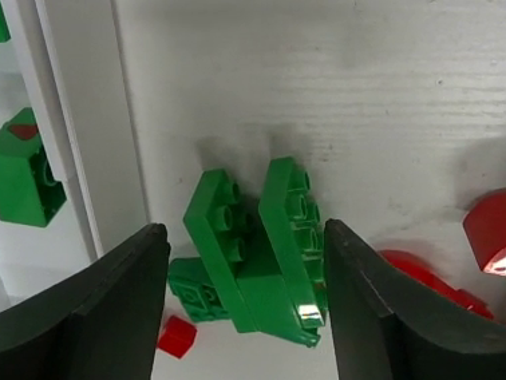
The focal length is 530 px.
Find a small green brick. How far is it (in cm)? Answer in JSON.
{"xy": [24, 193], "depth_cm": 18.6}
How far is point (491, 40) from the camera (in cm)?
17.1
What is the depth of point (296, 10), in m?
0.175
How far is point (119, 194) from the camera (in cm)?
20.2
